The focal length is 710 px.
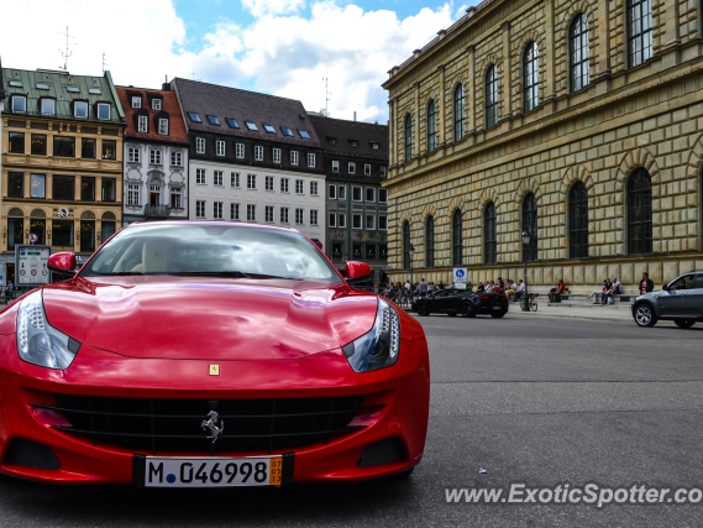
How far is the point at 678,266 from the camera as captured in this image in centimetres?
2820

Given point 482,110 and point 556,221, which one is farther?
point 482,110

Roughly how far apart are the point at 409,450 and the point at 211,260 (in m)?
1.87

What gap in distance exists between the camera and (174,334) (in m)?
3.03

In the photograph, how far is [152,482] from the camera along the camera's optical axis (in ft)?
8.89

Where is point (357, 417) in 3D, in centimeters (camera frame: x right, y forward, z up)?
(3, 293, -64)

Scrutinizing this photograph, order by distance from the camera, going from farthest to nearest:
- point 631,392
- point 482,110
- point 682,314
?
point 482,110 → point 682,314 → point 631,392

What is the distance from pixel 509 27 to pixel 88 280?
40.6 m

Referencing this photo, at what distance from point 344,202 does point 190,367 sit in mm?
69191

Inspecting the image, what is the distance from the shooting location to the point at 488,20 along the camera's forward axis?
42973 millimetres

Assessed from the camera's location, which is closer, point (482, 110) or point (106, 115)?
point (482, 110)

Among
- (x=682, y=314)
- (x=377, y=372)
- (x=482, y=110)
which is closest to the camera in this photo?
(x=377, y=372)

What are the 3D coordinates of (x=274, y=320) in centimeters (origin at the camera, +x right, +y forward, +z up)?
(-35, 323, -26)

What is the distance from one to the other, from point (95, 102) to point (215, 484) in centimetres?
6065

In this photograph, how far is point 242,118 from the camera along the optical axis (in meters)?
67.4

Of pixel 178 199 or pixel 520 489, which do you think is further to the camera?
pixel 178 199

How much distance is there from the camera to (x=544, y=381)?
772 centimetres

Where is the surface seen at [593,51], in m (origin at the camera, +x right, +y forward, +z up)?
(11.41, 33.43, 10.02)

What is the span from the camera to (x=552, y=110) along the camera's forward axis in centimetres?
3655

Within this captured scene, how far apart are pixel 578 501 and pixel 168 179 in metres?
60.5

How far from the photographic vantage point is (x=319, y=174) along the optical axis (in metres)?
70.0

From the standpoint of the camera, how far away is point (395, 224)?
55373 millimetres

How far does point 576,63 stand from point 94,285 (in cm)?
3534
